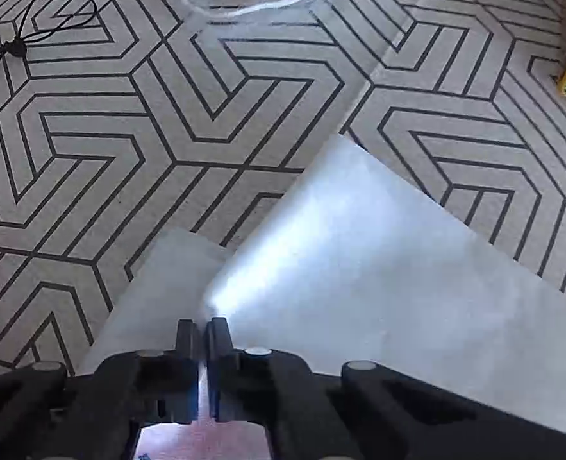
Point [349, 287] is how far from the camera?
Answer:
Estimated at 0.153 m.
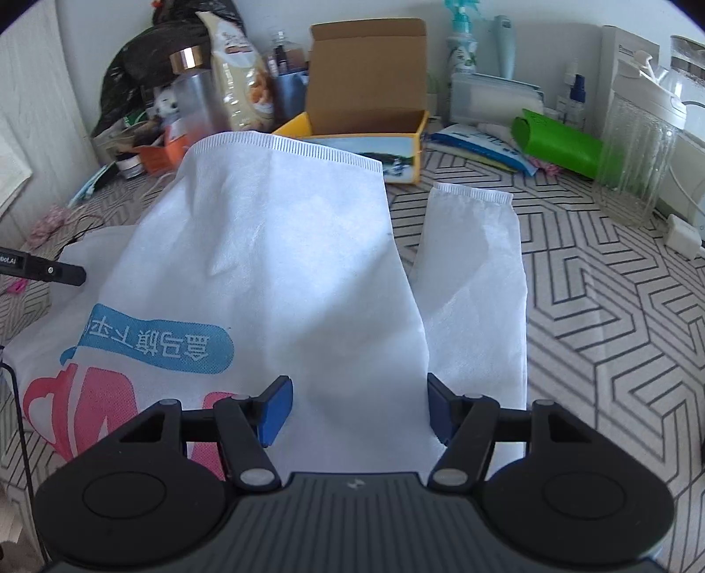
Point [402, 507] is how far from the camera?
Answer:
Estimated at 0.047 m.
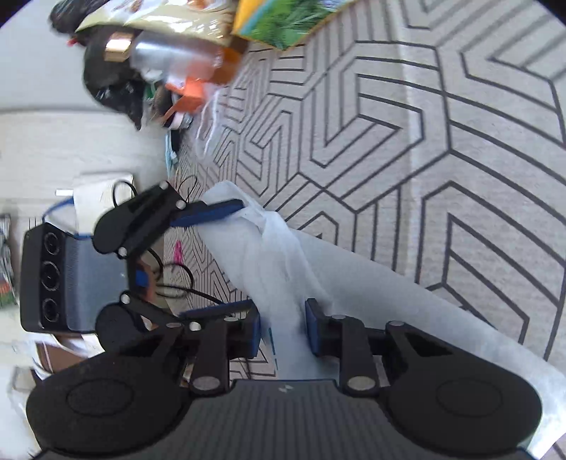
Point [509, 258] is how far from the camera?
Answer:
Estimated at 0.079 m.
